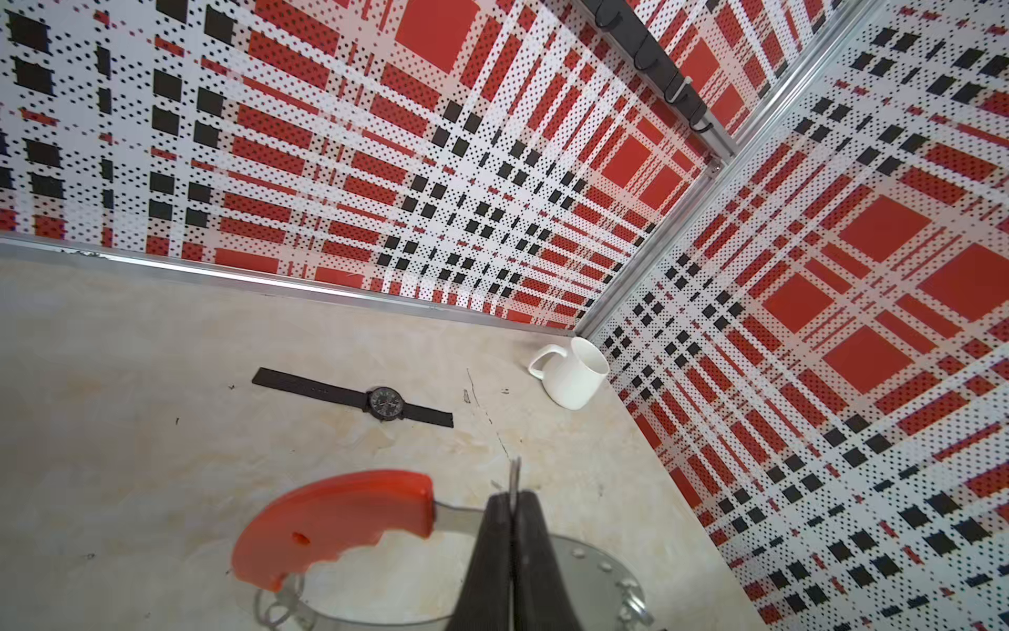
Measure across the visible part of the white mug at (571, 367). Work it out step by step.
True span ≈ 11.5 cm
Endpoints: (547, 392), (593, 345)
Span in the image = sqrt((593 - 547)^2 + (392 - 345)^2) = 66 px
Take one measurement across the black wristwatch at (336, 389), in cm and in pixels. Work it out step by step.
True span ≈ 21.9 cm
Endpoints: (260, 367), (453, 423)
Span in the image = sqrt((453 - 260)^2 + (423 - 367)^2) = 201 px
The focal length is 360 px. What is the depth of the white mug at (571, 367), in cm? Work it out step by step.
Distance = focal length * true span / span in the image = 360 * 11.5 / 66 = 62.7 cm
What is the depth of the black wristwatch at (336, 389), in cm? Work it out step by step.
Distance = focal length * true span / span in the image = 360 * 21.9 / 201 = 39.2 cm
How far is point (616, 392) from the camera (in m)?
0.739
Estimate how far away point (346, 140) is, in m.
0.426
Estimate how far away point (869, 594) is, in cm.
48.8
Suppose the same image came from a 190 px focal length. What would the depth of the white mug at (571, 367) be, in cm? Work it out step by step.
Distance = focal length * true span / span in the image = 190 * 11.5 / 66 = 33.1 cm
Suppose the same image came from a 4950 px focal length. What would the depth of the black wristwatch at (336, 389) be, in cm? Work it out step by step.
Distance = focal length * true span / span in the image = 4950 * 21.9 / 201 = 539.3 cm
